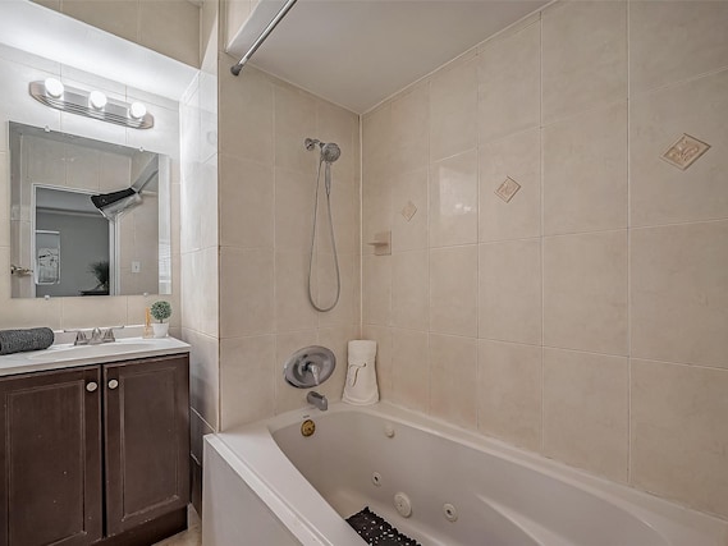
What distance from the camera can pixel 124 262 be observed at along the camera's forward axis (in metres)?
1.75

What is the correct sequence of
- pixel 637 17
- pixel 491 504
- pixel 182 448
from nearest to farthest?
pixel 637 17, pixel 491 504, pixel 182 448

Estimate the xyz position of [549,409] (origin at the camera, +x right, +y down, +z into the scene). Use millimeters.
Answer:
(667, 492, 1222)

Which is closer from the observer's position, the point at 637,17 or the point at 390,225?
the point at 637,17

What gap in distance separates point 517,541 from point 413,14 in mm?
1931

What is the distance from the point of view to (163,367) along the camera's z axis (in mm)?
1461

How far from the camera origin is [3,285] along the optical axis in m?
1.44

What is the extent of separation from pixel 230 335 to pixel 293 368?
1.22 feet

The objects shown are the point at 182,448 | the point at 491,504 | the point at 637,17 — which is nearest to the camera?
the point at 637,17

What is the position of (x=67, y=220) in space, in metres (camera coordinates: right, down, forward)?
(-1.41, -0.25, 1.60)

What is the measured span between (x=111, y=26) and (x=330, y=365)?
182 cm

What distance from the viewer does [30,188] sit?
152 centimetres

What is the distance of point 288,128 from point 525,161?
112cm

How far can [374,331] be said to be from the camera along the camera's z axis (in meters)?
1.91

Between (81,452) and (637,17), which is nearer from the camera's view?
(637,17)

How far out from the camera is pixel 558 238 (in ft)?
3.92

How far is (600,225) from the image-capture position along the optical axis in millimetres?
1106

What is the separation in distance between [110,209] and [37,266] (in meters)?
0.40

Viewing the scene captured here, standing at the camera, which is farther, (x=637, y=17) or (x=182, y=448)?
(x=182, y=448)

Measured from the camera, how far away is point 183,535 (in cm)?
155

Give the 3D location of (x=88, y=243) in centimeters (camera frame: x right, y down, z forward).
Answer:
(-134, -14, 164)

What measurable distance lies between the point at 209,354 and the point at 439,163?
1.39 meters

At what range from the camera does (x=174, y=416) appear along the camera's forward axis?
58.1 inches
